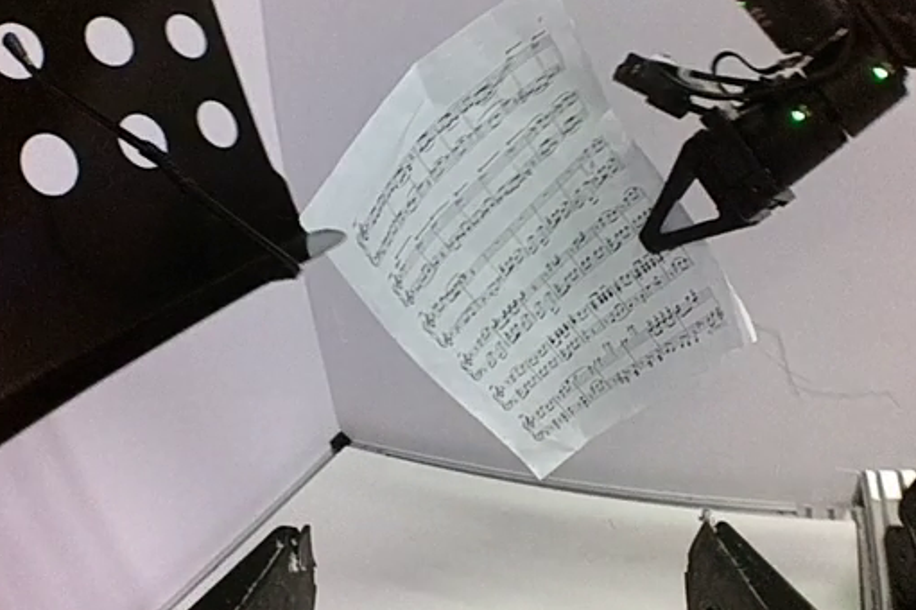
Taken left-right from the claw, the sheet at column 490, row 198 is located 0.8 cm left.
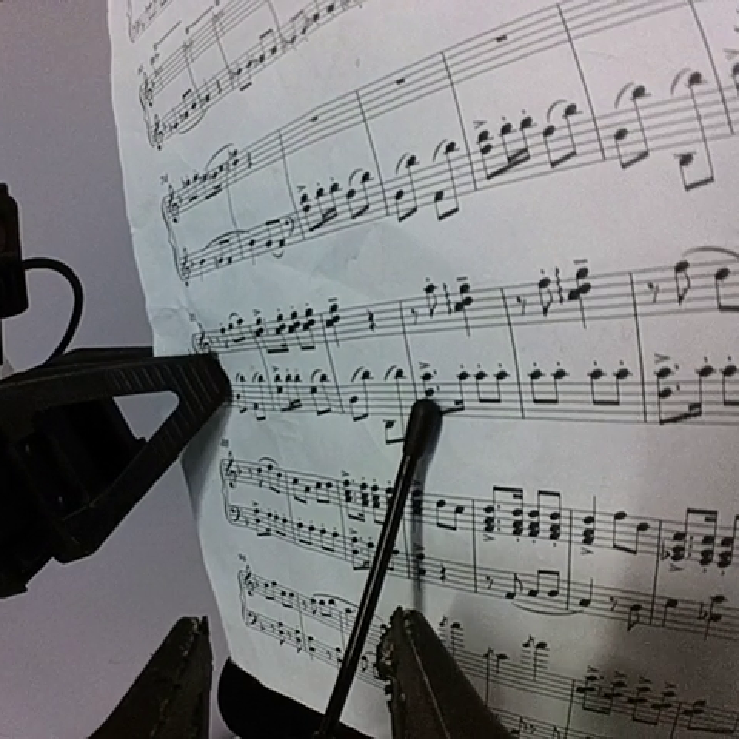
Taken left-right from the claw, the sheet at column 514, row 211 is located 3.8 cm right.
